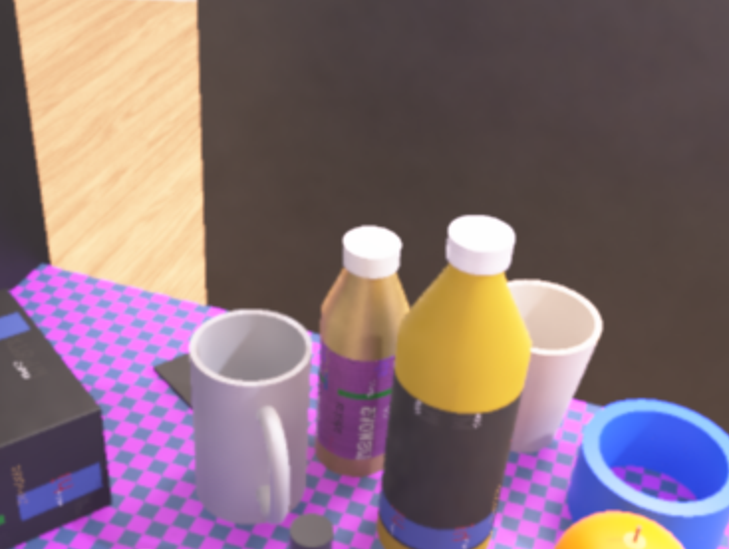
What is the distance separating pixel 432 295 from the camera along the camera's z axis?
486 mm

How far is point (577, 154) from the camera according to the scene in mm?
933

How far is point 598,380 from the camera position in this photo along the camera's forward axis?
3.467ft

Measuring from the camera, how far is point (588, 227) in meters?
0.97

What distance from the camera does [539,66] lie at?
0.90 meters

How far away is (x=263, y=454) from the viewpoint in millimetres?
547

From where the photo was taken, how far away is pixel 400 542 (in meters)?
0.55
